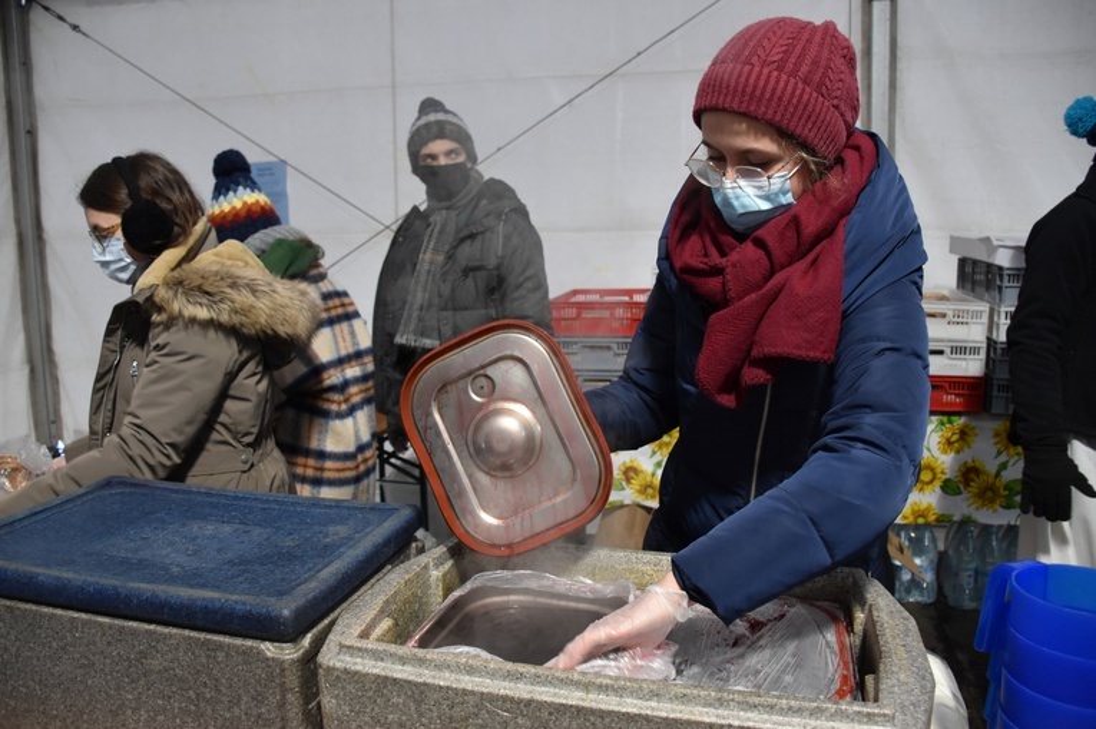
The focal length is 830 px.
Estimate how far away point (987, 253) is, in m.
3.354
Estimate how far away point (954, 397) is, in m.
3.428
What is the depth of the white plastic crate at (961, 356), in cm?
341.6
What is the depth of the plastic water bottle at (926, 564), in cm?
370.3
